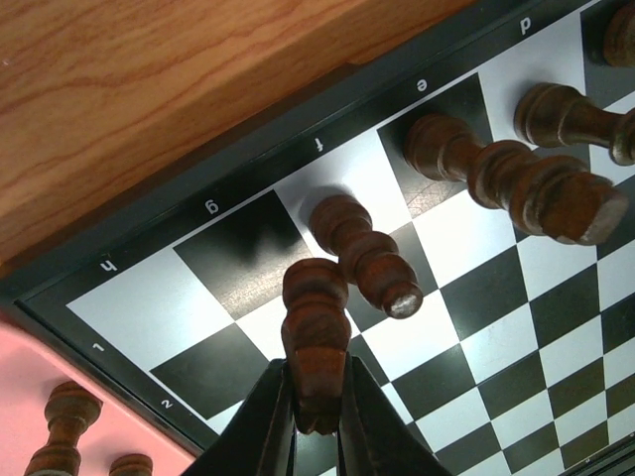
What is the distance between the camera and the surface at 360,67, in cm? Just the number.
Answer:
9.8
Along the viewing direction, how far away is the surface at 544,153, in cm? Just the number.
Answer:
11.9
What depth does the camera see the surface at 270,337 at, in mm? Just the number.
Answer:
127
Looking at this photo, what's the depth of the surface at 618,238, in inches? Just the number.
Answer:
5.9
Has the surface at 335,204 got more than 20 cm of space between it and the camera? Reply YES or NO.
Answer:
NO.
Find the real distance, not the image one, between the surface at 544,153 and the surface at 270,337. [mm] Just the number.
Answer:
104
